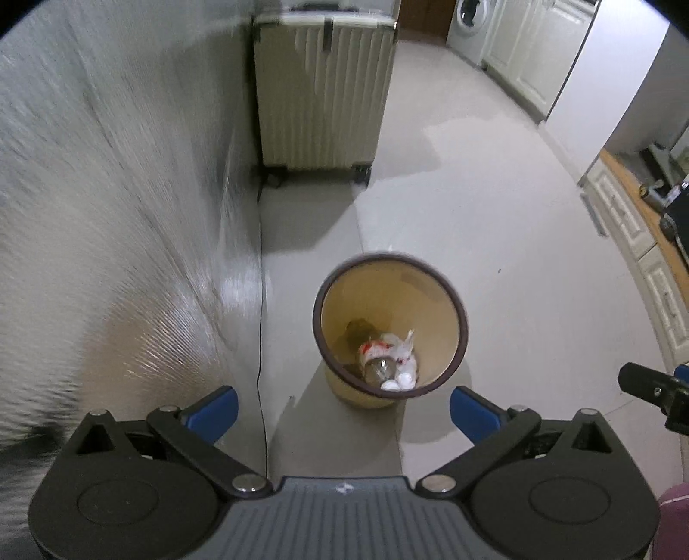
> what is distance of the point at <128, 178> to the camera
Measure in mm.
Somewhere near 147mm.
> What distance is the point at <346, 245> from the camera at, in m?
Its depth is about 0.852m.
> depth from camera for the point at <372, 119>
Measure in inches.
29.8in or so.
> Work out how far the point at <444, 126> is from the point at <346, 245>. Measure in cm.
Somewhere around 86.3cm.
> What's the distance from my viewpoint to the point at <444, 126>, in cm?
I'd say 120.6cm.
